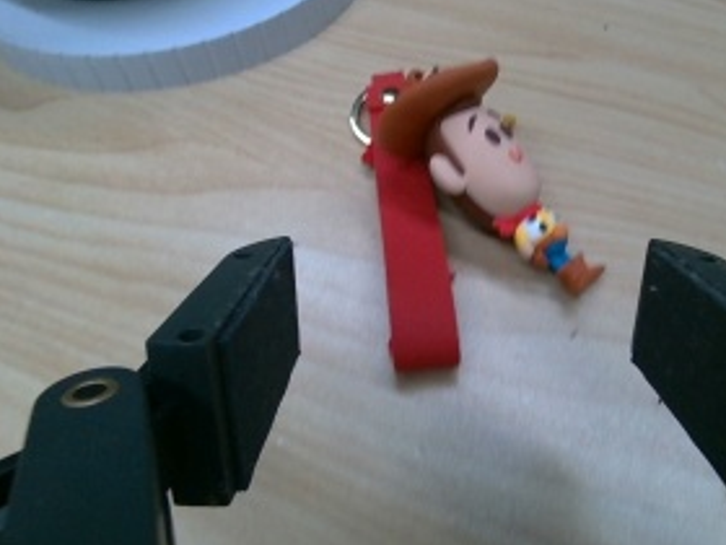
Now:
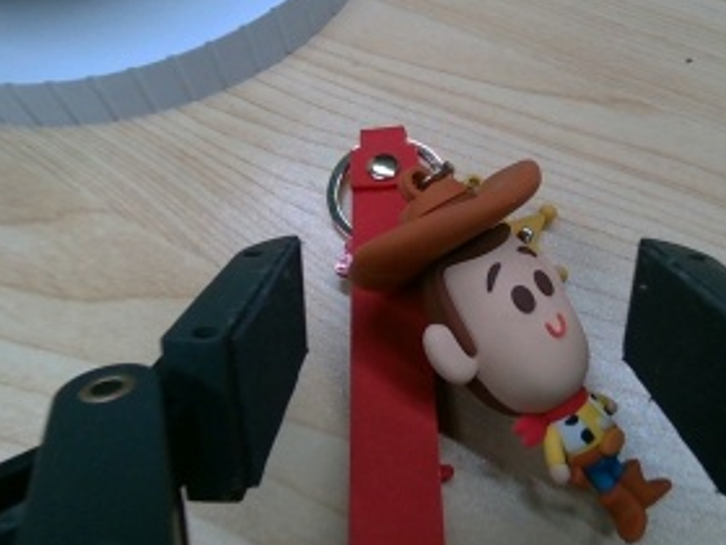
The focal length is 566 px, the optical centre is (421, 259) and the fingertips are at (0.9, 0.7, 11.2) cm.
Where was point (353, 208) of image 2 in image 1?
[371, 123]
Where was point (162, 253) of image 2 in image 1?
[233, 162]
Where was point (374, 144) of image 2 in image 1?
[383, 82]
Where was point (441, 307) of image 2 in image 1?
[439, 147]
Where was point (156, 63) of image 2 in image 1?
[222, 37]
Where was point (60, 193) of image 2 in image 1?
[152, 131]
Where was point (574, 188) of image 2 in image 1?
[527, 107]
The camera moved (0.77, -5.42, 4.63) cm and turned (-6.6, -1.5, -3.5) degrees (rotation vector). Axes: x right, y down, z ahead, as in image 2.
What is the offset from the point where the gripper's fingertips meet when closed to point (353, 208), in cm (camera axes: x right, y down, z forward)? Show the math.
In image 1: (371, 123)
Lens distortion: small
Without the rotation = (371, 123) rotated by (6.6, 1.5, 3.5) degrees = (395, 50)
Parallax in y = 50 − 208 = -158 px
Pixels from centre = 50 − 259 = -209 px
Depth = (focal length × move down − pixels from centre × move ahead) / parallax = (566 × (-5.42) − (-209) × 4.63) / (-158) = (-3067.72 − (-967.67)) / (-158) = -2100.05 / (-158) = 13.3 cm
Right of the camera = (x − centre x) × depth / focal length = (353 − 421) × 13.3 / 566 = -1.6 cm
Down from the camera = (y − centre y) × depth / focal length = (208 − 259) × 13.3 / 566 = -1.2 cm
From the fingertips = (right, down, depth) − fingertips = (-1.6, -1.2, 13.3) − (0.9, 0.7, 11.2) = (-2.5, -1.9, 2.1) cm
Between the fingers? no
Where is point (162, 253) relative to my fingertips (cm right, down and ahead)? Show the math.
In image 1: (233, 162)
Lens distortion: small
Without the rotation = (233, 162) rotated by (6.6, 1.5, 3.5) degrees = (253, 83)
Parallax in y = 83 − 253 = -170 px
Pixels from centre = 83 − 259 = -176 px
Depth = (focal length × move down − pixels from centre × move ahead) / parallax = (566 × (-5.42) − (-176) × 4.63) / (-170) = (-3067.72 − (-814.88)) / (-170) = -2252.84 / (-170) = 13.3 cm
Right of the camera = (x − centre x) × depth / focal length = (162 − 421) × 13.3 / 566 = -6.1 cm
Down from the camera = (y − centre y) × depth / focal length = (253 − 259) × 13.3 / 566 = -0.1 cm
From the fingertips = (right, down, depth) − fingertips = (-6.1, -0.1, 13.3) − (0.9, 0.7, 11.2) = (-7.0, -0.8, 2.1) cm
Between the fingers? no
